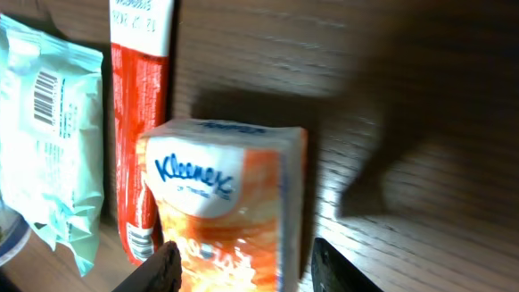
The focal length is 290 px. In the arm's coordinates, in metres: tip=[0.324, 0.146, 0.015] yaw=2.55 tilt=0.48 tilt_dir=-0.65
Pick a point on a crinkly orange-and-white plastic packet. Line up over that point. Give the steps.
Crinkly orange-and-white plastic packet: at (222, 166)
Going straight down, the gripper lands at: (240, 265)
Gap right in the picture ≈ -0.005 m
Gap up in the picture ≈ 0.035 m
Picture right, in the arm's axes = (cos(yaw), sin(yaw)) = (cos(2.55), sin(2.55)) = (-0.830, 0.558)
Picture up, in the arm's axes = (-sin(yaw), cos(yaw)) = (-0.558, -0.830)
Move = gap right × picture right + gap up × picture up = -0.005 × (-0.830, 0.558) + 0.035 × (-0.558, -0.830) = (-0.015, -0.032) m
Target = tip + move = (0.324, 0.146) + (-0.015, -0.032) = (0.309, 0.114) m
Length of the move = √((-0.015)² + (-0.032)²) = 0.035 m
Lined up to begin with (within 0.02 m)? 0.035 ≥ 0.02, so no
